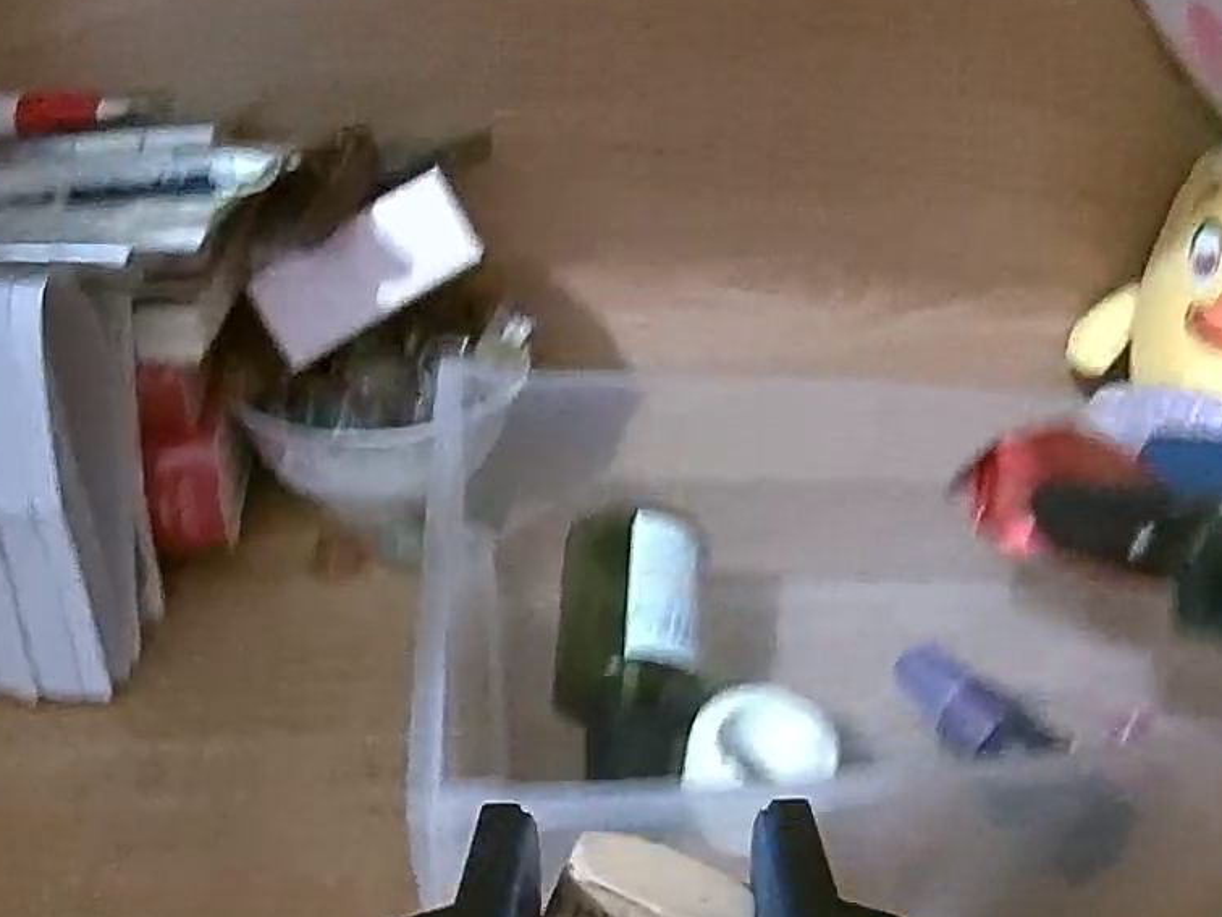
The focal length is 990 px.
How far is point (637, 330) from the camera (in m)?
0.411
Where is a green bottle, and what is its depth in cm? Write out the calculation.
Position in the image: (627, 657)
Edge pixels: (556, 642), (699, 642)
Apparent size = 699 - 556 = 143 px
Real size ≈ 3.6 cm
Depth = focal length × real size / apparent size = 990 × 3.6 / 143 = 24.9 cm
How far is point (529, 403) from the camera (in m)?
0.286
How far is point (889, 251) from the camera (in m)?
0.413
